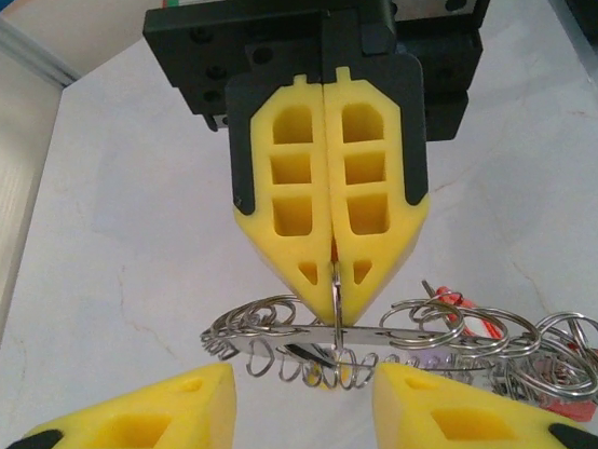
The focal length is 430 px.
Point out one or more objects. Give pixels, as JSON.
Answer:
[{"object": "keyring", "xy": [426, 338]}]

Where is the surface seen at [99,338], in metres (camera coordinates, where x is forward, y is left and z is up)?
(0.461, 0.218, -0.125)

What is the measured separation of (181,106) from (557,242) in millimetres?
452

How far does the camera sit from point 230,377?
0.289 ft

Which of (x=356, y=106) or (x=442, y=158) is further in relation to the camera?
(x=442, y=158)

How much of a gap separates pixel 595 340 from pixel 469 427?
22.6 centimetres

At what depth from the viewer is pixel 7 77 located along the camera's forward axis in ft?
2.334

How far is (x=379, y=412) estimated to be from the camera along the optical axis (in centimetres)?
8.7

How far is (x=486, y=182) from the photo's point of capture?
31.1 centimetres

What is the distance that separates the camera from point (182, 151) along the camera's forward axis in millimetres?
511

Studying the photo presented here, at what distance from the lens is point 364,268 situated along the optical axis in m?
0.111

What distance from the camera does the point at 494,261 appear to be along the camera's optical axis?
28.8cm

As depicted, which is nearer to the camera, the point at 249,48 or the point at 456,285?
the point at 249,48

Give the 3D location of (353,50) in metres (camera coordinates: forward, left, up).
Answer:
(0.111, -0.014, 0.046)

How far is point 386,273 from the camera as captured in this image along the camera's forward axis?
109 mm

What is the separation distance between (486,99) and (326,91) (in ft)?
0.902

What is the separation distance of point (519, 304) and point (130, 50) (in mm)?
679

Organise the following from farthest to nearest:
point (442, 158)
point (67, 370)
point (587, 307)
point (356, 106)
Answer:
point (67, 370) → point (442, 158) → point (587, 307) → point (356, 106)
